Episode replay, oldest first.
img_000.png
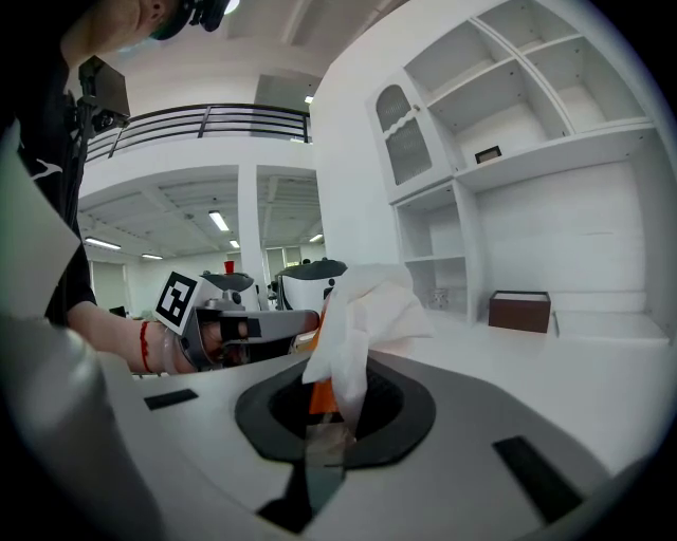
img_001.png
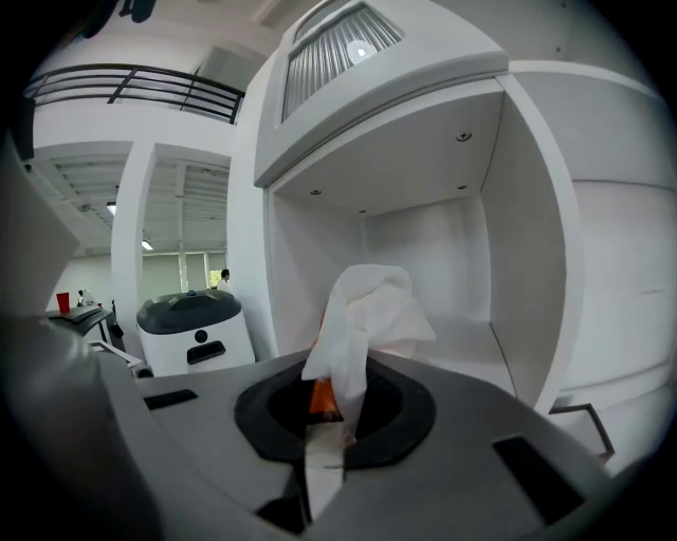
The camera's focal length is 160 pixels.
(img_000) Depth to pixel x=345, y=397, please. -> Roughly 2.9 inches
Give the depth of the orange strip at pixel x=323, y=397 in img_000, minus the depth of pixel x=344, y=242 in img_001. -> -9.1 inches
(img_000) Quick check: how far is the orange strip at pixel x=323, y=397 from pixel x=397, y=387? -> Roughly 1.8 inches
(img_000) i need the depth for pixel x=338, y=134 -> Roughly 54.1 inches
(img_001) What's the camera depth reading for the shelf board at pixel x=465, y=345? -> Roughly 10.1 inches
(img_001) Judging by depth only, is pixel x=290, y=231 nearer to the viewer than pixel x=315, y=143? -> No
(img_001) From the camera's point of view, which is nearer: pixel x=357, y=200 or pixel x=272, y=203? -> Pixel x=272, y=203
